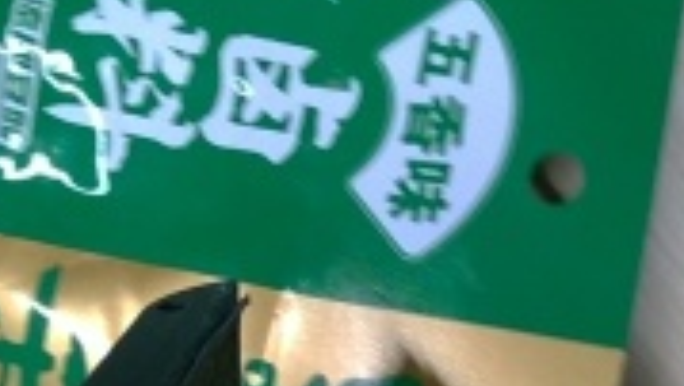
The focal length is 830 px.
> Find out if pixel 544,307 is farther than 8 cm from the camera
yes
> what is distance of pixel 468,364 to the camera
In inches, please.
It's 4.5 in away.
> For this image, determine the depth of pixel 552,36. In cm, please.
It's 12.4 cm away.
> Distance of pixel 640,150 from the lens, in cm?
I'd estimate 11.5 cm.
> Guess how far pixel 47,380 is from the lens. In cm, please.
Somewhere near 13.3 cm.
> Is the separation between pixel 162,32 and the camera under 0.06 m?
no
